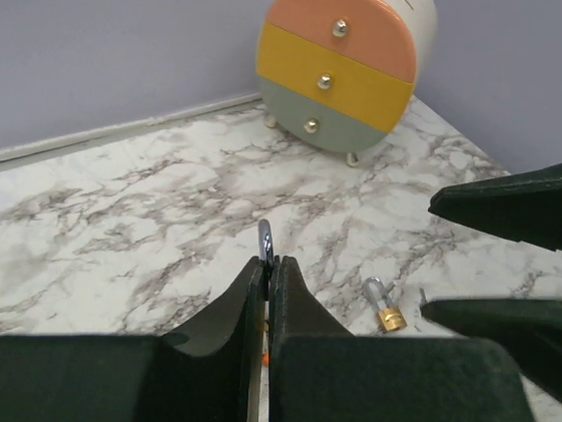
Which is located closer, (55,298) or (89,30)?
(55,298)

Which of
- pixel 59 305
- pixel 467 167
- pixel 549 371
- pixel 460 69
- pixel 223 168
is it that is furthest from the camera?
pixel 460 69

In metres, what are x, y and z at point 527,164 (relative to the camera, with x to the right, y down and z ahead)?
(0.467, -0.087, 0.728)

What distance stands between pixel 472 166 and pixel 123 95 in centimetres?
60.0

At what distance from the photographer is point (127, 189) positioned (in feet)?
1.75

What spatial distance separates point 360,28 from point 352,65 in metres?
0.05

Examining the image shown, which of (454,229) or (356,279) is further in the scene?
(454,229)

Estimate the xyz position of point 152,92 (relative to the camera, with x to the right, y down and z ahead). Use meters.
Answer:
(-0.198, -0.182, 0.611)

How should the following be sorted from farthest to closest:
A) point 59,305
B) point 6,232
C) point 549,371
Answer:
point 6,232, point 59,305, point 549,371

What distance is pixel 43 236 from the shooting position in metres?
0.47

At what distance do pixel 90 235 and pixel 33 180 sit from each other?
120mm

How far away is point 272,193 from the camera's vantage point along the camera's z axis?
1.886 feet

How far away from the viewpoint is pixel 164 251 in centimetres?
48.2

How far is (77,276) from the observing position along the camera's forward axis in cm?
44.3

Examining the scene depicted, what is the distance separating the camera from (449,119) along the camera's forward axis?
0.83 metres

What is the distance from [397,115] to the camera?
21.14 inches

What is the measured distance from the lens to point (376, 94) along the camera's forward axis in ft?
1.74

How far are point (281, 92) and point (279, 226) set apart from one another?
0.682 ft

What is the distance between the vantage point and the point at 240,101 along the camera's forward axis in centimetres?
70.0

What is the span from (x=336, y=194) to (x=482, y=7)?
45.7 centimetres

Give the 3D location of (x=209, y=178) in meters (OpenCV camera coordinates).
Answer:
(-0.103, -0.046, 0.572)

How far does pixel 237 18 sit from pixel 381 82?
0.817ft

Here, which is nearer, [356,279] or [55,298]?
[55,298]
